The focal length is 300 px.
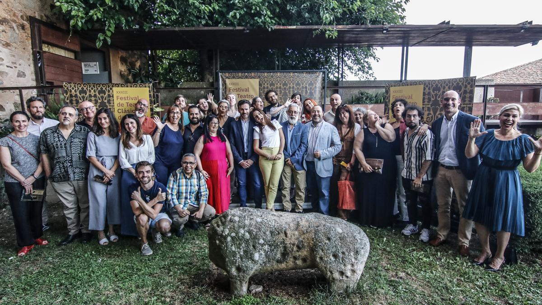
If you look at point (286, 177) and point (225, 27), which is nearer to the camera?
point (286, 177)

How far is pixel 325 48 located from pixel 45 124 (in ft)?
33.1

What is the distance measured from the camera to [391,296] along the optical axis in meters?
2.97

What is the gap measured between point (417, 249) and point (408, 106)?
2.00 m

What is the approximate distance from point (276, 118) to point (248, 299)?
135 inches

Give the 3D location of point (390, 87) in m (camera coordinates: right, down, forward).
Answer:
(2.55, -1.39, 6.32)

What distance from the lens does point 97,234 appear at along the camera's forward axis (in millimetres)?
4453

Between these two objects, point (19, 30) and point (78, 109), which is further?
point (19, 30)

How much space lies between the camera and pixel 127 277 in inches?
131

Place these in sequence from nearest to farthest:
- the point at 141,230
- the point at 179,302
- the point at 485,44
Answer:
the point at 179,302 → the point at 141,230 → the point at 485,44

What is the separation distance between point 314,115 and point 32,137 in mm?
4099

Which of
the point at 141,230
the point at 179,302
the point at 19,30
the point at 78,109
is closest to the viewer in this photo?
the point at 179,302

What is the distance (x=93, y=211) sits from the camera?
166 inches

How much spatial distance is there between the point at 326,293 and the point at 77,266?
9.71 feet

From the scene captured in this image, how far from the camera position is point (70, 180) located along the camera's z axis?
4.17 meters

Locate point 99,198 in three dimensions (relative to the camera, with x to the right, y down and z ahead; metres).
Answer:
(-2.44, 0.65, 4.20)

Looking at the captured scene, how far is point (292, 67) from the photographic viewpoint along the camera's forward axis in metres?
12.1

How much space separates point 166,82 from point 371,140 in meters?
9.55

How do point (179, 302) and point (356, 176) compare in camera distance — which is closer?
point (179, 302)

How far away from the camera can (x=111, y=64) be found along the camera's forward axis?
9.55 metres

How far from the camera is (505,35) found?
869 cm

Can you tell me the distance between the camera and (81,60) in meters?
9.02

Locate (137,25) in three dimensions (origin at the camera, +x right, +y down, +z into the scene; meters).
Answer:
(-3.55, -3.36, 7.86)
